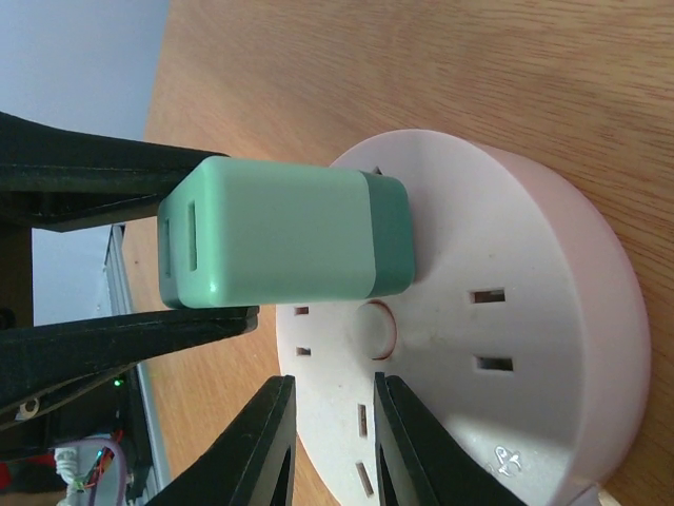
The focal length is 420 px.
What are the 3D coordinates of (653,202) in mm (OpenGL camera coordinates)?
(65, 10, -84)

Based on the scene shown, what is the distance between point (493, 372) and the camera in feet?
0.255

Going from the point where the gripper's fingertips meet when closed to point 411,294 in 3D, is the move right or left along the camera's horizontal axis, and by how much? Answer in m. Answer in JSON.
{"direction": "right", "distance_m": 0.017}

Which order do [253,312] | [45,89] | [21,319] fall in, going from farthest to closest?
[45,89]
[21,319]
[253,312]

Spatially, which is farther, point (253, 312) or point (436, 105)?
point (436, 105)

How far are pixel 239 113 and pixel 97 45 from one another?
381 mm

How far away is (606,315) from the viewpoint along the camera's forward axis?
0.234 feet

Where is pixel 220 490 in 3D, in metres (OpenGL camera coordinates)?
(-0.014, -0.030, -0.051)

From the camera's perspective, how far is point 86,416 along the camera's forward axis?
1.293ft

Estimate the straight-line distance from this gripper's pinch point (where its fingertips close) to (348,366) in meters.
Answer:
0.017

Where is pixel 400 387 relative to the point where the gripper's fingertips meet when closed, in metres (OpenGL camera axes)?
(0.013, 0.007, 0.014)

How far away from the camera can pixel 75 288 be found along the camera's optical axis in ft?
2.237

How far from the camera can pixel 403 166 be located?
9.8cm

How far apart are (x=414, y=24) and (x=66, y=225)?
0.129 m

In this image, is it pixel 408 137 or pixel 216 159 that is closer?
pixel 216 159

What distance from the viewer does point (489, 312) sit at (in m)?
0.079

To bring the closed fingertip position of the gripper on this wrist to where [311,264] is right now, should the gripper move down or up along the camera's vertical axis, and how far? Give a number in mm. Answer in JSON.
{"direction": "up", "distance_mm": 31}

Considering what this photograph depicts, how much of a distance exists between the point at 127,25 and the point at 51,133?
0.556m

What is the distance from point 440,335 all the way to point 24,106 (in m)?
0.627

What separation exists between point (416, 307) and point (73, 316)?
772 mm

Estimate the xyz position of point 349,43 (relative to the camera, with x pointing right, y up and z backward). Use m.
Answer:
(0.006, 0.088, -0.175)

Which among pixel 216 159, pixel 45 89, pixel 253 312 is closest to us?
pixel 216 159

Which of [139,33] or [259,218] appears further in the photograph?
[139,33]

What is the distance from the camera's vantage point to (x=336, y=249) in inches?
2.99

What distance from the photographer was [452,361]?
3.35 inches

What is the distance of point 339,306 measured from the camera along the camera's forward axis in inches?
4.57

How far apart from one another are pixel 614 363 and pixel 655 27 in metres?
0.070
